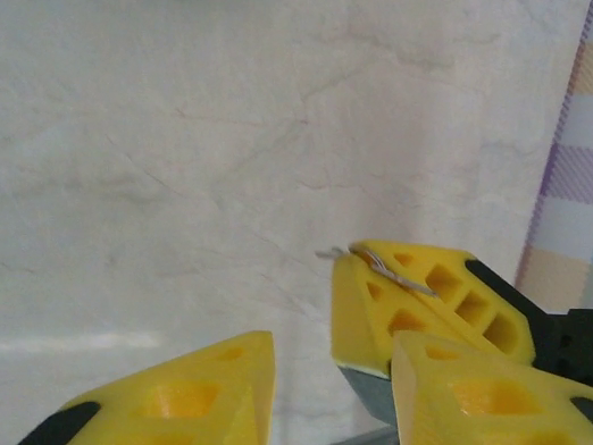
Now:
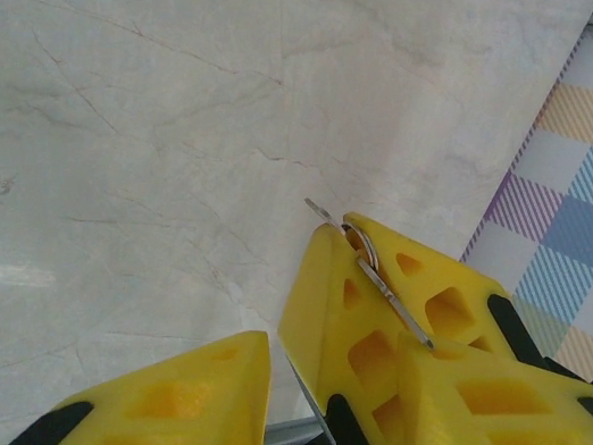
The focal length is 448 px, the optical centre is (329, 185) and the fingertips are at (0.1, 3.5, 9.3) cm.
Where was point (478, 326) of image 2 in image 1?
[466, 284]
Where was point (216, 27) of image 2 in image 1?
[241, 93]
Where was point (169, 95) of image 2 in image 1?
[217, 157]
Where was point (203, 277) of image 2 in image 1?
[280, 303]
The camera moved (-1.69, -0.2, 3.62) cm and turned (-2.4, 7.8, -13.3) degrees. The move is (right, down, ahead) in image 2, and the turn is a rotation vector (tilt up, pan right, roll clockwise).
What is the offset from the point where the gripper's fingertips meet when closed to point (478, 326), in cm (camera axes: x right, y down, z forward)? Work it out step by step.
In image 1: (466, 284)
Lens distortion: small
Corrected for the turn = (466, 284) rotated by (2.4, -7.8, 13.3) degrees = (378, 283)
Parallax in x = 378 - 478 = -100 px
Pixels from centre = 378 - 329 = 49 px
Depth = (focal length * move right - pixels from centre * move ahead) / parallax = (448 * (-1.69) - 49 * 3.62) / (-100) = (-757.12 - 177.38) / (-100) = -934.5 / (-100) = 9.3 cm
Right of the camera = (x - centre x) * depth / focal length = (478 - 329) * 9.3 / 448 = 3.1 cm
Down from the camera = (y - centre y) * depth / focal length = (326 - 185) * 9.3 / 448 = 2.9 cm
Offset = (right, down, depth) - fingertips = (3.1, 2.9, 9.3) - (0.1, 3.5, 9.3) = (3.0, -0.6, 0.0) cm
Would closing now pinch that exact spot? maybe
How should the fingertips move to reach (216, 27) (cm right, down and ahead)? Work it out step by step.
In image 1: (241, 93)
Lens distortion: small
Corrected for the turn = (241, 93) rotated by (2.4, -7.8, 13.3) degrees = (202, 44)
Parallax in y = 44 - 27 = 17 px
Pixels from centre = 44 - 185 = -141 px
Depth = (focal length * move down - pixels from centre * move ahead) / parallax = (448 * (-0.2) - (-141) * 3.62) / 17 = (-89.6 - (-510.42)) / 17 = 420.82 / 17 = 24.8 cm
Right of the camera = (x - centre x) * depth / focal length = (216 - 329) * 24.8 / 448 = -6.3 cm
Down from the camera = (y - centre y) * depth / focal length = (27 - 185) * 24.8 / 448 = -8.7 cm
Offset = (right, down, depth) - fingertips = (-6.3, -8.7, 24.8) - (0.1, 3.5, 9.3) = (-6.4, -12.2, 15.5) cm
Would closing now pinch that exact spot? no
